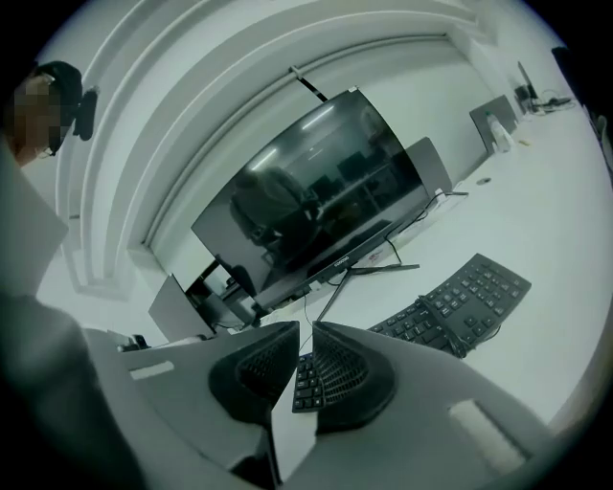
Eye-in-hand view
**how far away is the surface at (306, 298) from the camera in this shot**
Depth: 0.579 m.

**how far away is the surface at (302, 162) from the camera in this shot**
Depth: 0.327 m.

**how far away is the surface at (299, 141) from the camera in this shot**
Depth: 0.310 m.

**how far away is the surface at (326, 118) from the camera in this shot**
Depth: 0.287 m.

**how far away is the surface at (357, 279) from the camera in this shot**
Depth: 0.457 m.

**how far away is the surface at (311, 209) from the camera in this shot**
Depth: 0.362 m.

